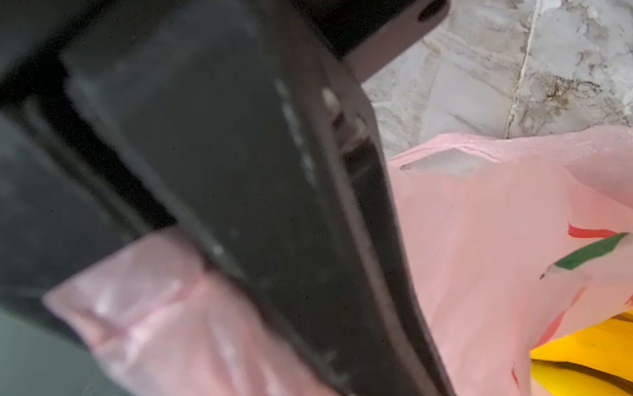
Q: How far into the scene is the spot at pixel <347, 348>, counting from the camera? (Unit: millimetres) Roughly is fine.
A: 60 mm.
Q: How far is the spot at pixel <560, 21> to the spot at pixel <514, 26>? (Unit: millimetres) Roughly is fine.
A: 39 mm.
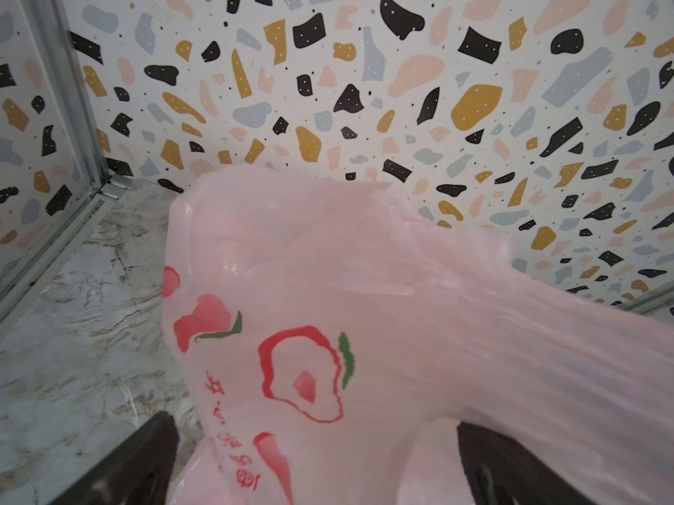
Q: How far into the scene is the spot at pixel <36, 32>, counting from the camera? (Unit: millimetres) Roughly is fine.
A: 347 mm.
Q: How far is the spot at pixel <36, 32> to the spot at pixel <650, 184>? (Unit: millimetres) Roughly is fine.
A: 924 mm.
